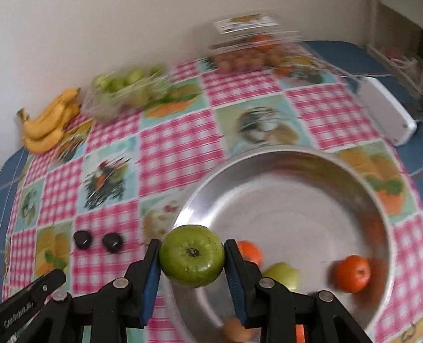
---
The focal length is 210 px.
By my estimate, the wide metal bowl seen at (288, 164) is 8.3 inches from the camera.
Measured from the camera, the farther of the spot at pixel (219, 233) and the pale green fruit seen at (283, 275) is the spot at pixel (219, 233).
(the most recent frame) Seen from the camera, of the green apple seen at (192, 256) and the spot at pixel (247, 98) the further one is the spot at pixel (247, 98).
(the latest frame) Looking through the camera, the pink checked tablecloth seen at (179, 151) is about 10.9 inches away.
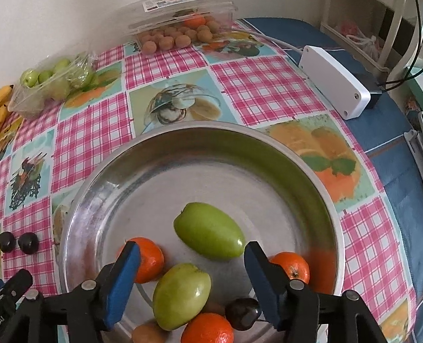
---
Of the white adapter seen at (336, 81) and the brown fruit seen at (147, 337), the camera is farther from the white adapter.
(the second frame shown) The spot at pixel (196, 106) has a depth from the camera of 9.1 inches.
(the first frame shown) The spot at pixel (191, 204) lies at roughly 7.9 inches from the camera.
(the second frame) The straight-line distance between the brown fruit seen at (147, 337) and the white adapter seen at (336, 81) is 13.1 inches.
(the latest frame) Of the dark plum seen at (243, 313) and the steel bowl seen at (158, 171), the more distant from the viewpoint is the steel bowl.
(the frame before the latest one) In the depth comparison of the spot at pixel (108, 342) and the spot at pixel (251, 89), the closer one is the spot at pixel (108, 342).
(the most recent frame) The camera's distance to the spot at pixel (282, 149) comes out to 6.4 inches.
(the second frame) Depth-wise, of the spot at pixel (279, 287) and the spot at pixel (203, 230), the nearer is the spot at pixel (279, 287).
